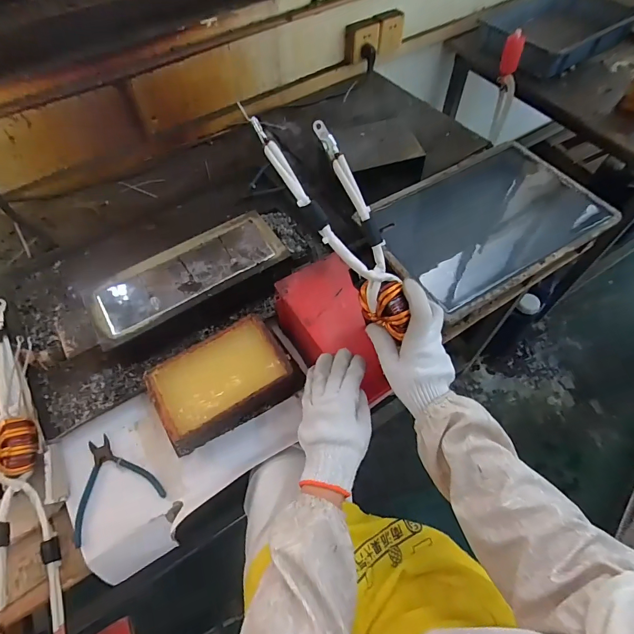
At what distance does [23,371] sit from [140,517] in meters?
0.316

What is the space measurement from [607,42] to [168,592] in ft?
7.023

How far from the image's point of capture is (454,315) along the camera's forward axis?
2.083 ft

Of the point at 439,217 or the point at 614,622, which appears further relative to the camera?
the point at 439,217

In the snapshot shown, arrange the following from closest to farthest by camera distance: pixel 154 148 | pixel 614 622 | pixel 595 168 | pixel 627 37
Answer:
pixel 614 622, pixel 154 148, pixel 627 37, pixel 595 168

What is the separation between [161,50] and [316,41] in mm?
435

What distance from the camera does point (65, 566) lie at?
547 mm

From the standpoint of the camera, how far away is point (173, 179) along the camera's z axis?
37.37 inches

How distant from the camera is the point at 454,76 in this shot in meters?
1.404

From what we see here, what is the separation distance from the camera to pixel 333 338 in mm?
570

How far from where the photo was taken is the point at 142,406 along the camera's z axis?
0.643 meters

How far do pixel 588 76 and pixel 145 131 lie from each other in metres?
1.336

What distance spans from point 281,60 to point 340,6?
0.213m

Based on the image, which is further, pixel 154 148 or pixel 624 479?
pixel 624 479

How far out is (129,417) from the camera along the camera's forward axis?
63.2 centimetres

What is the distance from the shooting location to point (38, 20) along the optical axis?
74.5 centimetres

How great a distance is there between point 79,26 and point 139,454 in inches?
33.38

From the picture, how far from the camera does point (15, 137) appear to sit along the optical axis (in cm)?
83.8

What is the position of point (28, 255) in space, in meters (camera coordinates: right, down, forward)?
(-0.626, -0.133, 0.836)

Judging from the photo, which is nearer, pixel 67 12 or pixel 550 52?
pixel 67 12

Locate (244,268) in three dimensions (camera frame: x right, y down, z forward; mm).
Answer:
(-128, -85, 675)

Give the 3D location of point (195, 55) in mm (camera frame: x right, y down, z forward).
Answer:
(-288, -617, 910)

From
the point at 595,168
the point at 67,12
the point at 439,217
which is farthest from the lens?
the point at 595,168
